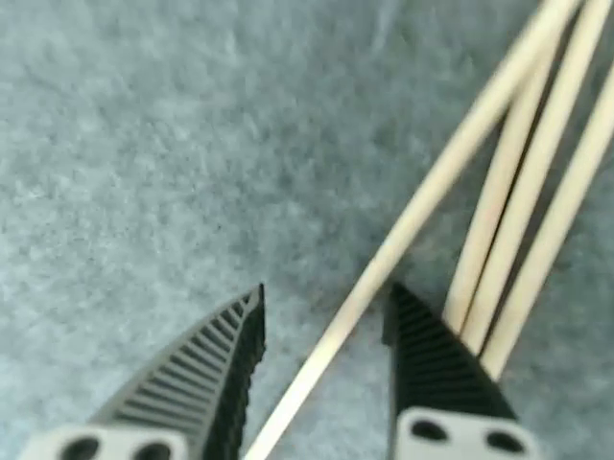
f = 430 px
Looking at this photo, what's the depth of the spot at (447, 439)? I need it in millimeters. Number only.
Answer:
72
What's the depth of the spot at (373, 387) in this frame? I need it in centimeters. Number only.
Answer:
13.0
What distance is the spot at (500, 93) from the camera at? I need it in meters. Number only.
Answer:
0.107
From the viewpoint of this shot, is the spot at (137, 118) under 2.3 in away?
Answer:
No.
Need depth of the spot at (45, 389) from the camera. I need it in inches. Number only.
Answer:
6.1
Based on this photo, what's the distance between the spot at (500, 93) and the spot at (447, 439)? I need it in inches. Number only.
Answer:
3.2
